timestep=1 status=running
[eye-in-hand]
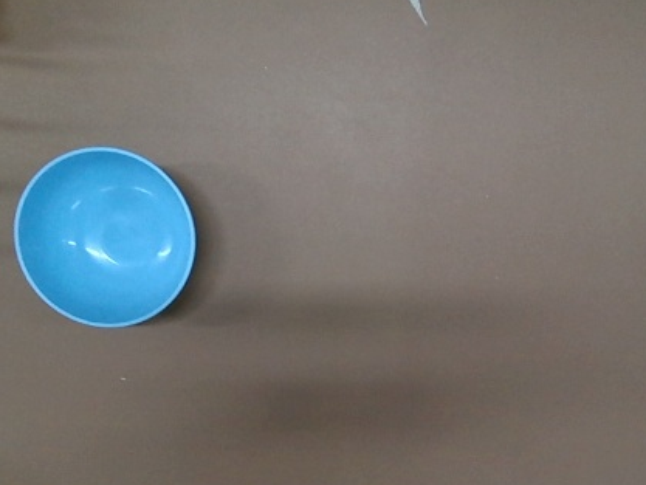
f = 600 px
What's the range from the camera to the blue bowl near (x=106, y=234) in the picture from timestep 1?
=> About 0.497 m
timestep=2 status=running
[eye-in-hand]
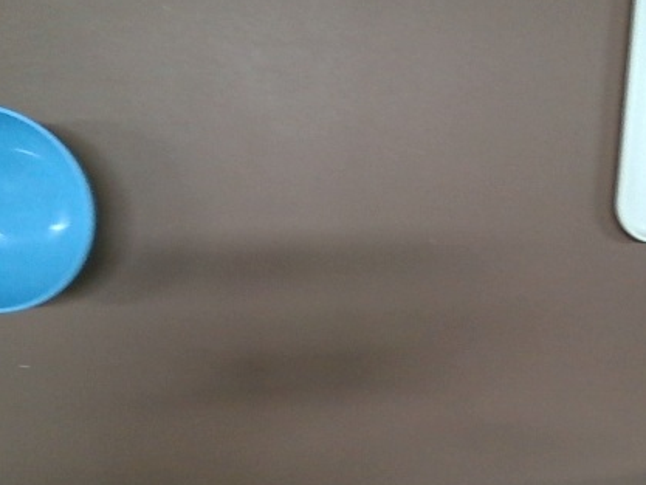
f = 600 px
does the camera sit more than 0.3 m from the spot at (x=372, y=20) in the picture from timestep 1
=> Yes
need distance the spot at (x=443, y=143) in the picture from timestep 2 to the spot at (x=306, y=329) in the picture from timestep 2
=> About 0.179 m
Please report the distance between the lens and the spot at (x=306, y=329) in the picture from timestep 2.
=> About 0.474 m
